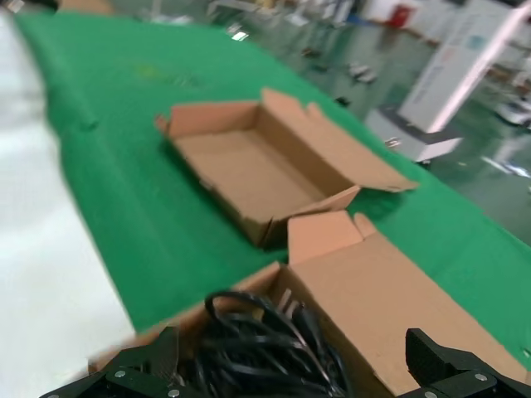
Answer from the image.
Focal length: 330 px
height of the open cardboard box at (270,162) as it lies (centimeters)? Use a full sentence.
As it sits, the open cardboard box at (270,162) is 5 cm tall.

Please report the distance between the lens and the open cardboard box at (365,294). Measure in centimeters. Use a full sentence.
The camera sees the open cardboard box at (365,294) at a depth of 35 cm.

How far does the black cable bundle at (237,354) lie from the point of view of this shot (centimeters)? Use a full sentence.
From where the picture was taken, the black cable bundle at (237,354) is about 24 cm away.

